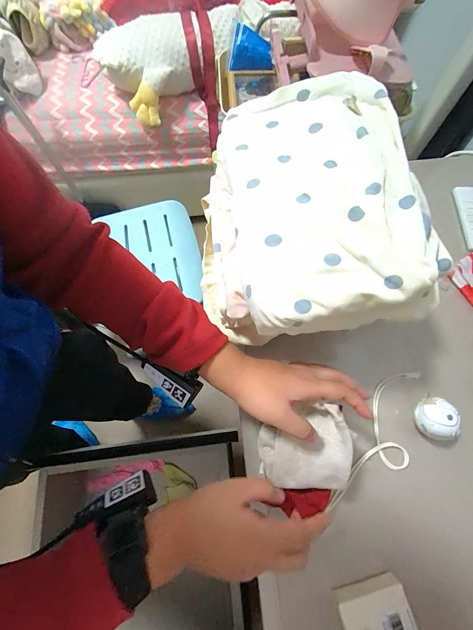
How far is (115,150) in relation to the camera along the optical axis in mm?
1030

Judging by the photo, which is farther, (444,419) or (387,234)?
(444,419)

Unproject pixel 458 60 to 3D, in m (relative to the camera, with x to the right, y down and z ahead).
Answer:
(0.468, -0.538, 0.588)

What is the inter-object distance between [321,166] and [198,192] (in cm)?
105.9

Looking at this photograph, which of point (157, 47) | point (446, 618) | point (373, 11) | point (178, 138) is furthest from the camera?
point (178, 138)

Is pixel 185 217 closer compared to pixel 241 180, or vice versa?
pixel 241 180

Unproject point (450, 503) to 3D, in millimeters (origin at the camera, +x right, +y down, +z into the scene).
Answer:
(333, 293, 433)

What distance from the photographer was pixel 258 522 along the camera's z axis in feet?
0.784

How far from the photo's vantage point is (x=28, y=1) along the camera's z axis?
0.958 metres

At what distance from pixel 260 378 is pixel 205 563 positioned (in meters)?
0.157

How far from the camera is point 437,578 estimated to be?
41.4 cm

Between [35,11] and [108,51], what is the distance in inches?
14.99

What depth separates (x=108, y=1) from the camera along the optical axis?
45.31 inches

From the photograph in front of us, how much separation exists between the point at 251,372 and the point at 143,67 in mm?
1035

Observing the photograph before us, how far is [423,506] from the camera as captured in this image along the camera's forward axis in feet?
1.485

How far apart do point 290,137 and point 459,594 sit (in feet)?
2.151

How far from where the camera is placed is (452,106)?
2.085 feet

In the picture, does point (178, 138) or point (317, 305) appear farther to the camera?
point (178, 138)

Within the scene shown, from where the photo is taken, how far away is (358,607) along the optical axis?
11.22 inches

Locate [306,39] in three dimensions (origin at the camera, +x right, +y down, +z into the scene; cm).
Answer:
(14.8, -58.1, 58.5)

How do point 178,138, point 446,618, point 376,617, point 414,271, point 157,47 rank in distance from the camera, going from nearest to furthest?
point 414,271, point 376,617, point 446,618, point 157,47, point 178,138

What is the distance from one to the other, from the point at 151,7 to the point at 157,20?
31.1 centimetres

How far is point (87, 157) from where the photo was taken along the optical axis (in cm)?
106.2
